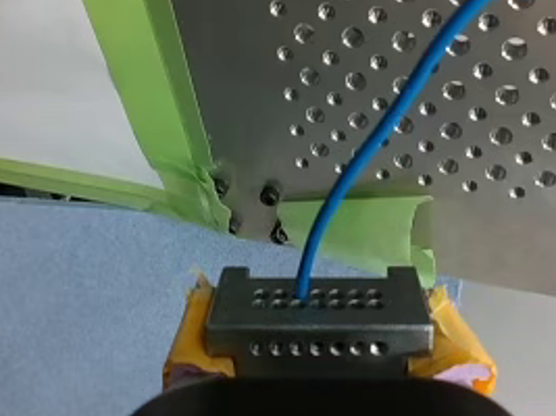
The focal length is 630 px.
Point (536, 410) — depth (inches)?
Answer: 16.3
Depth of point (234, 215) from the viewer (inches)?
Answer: 14.0
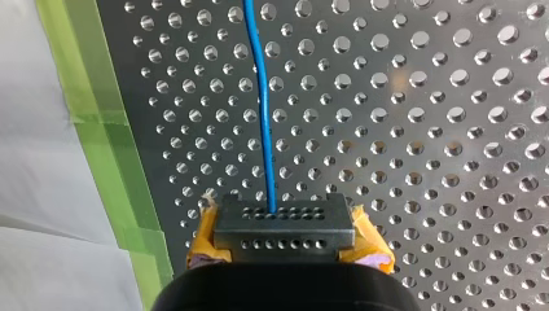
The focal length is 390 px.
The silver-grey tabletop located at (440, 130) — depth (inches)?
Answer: 8.6
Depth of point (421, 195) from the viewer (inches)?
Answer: 9.4
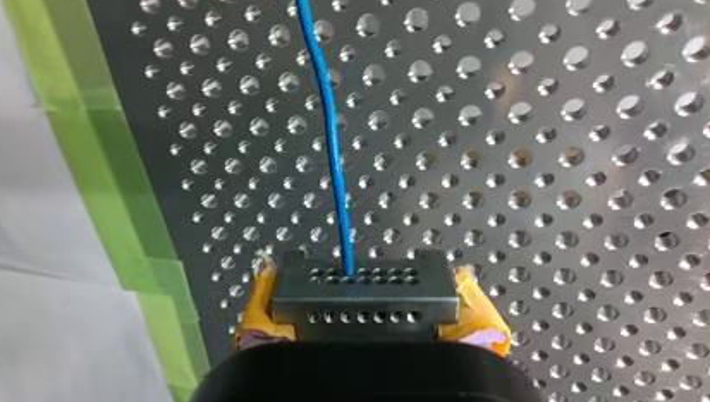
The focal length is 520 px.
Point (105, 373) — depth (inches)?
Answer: 15.5
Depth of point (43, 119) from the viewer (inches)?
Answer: 11.2
